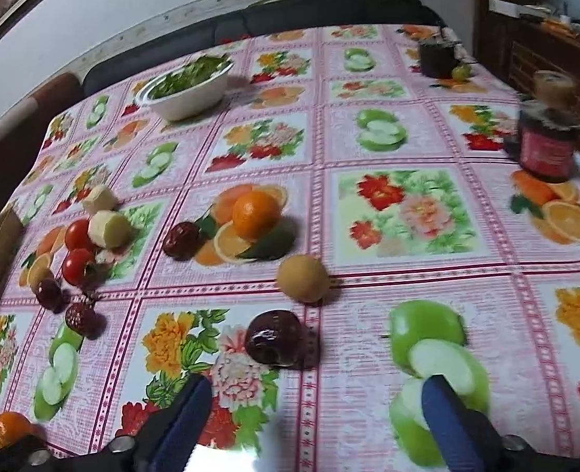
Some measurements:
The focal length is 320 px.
### Could you estimate how much farther the brown round fruit at (303, 278) is from the camera than the dark red plum at (275, 338)?
0.028 meters

### How distant is the dark red jar at (546, 144) from the surface at (528, 276)?
0.122 meters

### Measured from the camera, is the surface at (528, 276) farther than the dark red jar at (546, 144)?
no

### How far is the black cup at (437, 58) from where the picture was taken?
0.375 meters

### Give the depth of the surface at (488, 450) relative to the camera.
0.055 meters

### Between the surface at (106, 259) and the surface at (209, 365), which is at greater depth?
the surface at (106, 259)

### What margin of depth does the surface at (69, 141) have over the surface at (281, 254)?
0.313 meters

